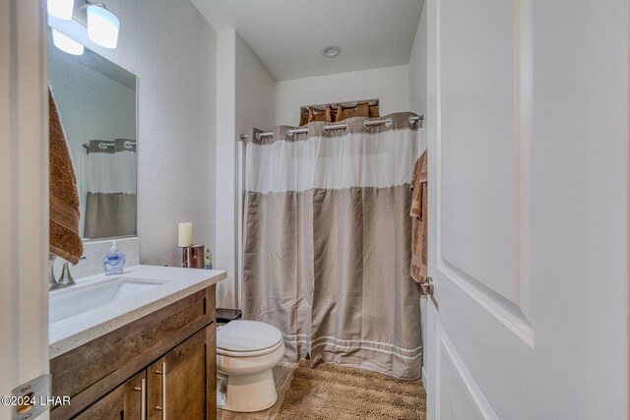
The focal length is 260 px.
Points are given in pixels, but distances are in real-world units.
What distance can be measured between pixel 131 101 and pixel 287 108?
163 centimetres

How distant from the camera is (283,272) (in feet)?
6.69

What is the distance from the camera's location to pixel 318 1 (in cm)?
172

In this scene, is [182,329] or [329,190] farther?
[329,190]

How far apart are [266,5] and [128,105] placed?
116cm

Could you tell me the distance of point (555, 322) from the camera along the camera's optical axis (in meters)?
0.32

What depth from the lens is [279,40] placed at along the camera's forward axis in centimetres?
212

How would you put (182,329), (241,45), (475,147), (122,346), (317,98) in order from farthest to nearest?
(317,98) → (241,45) → (182,329) → (122,346) → (475,147)

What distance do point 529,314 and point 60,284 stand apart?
4.57 feet

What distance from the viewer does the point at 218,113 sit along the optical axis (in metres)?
2.04

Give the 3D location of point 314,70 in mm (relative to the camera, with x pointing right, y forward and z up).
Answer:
(-5, 2525, 1379)

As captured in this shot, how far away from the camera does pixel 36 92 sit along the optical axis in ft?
1.21

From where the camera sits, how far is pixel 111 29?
115cm

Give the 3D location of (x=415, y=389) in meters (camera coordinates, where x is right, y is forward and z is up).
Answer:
(0.65, 1.65, -1.15)

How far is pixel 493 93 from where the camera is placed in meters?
0.47

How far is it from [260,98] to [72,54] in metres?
1.50

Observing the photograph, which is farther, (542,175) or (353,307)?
(353,307)

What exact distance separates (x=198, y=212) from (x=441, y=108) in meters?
1.65

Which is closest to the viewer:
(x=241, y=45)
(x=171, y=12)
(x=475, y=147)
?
(x=475, y=147)

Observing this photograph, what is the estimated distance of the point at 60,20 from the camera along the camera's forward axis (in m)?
1.04

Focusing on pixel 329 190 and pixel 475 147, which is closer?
pixel 475 147

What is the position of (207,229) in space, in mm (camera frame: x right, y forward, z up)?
(-812, 1930, -148)

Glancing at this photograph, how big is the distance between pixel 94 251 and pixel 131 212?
262 mm
